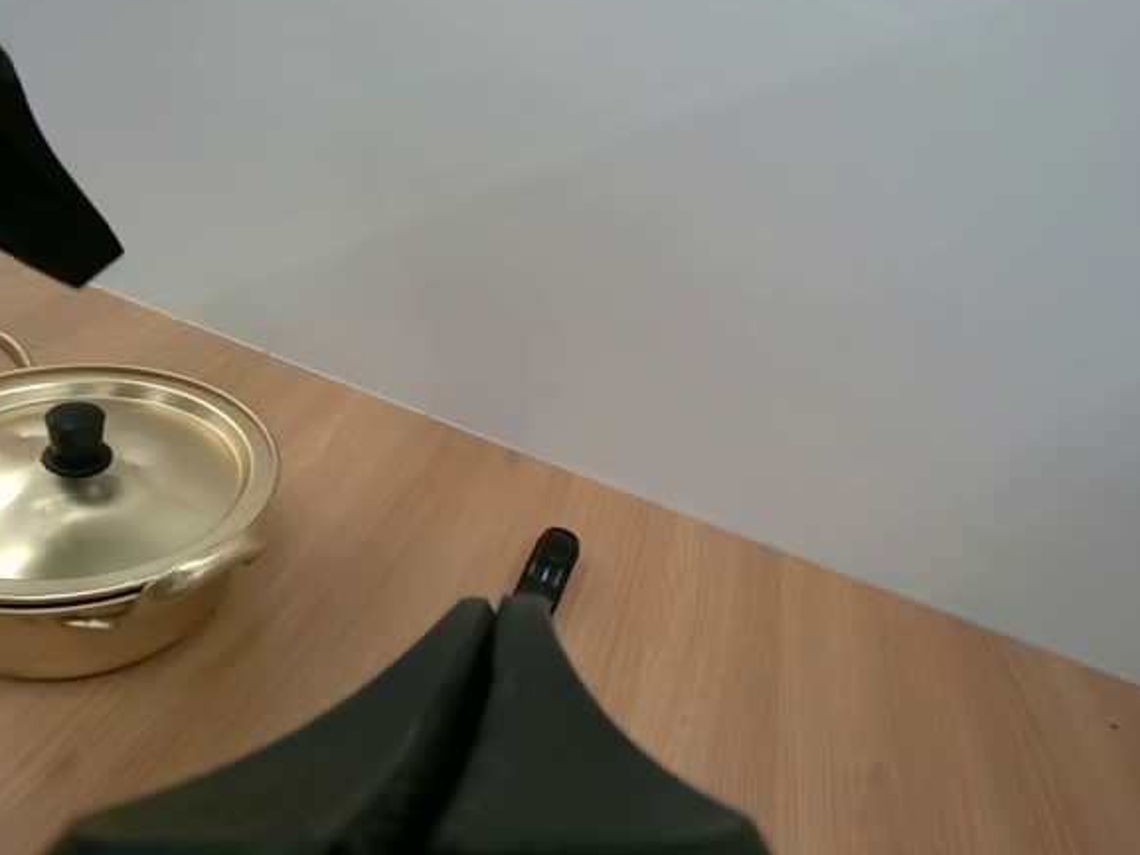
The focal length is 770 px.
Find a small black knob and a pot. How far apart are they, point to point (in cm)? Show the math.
Small black knob: pixel (76, 453), depth ≈ 33.6 cm
Pot: pixel (115, 484), depth ≈ 34.2 cm
Gap in the image plane ≈ 2.0 cm
Depth gap = 34.2 - 33.6 = 0.6 cm
Distance = √(gap in the image plane² + depth gap²) = √(2.0² + 0.6²) = 2.1 cm
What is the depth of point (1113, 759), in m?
0.49
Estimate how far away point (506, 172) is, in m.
0.48
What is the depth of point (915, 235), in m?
0.44
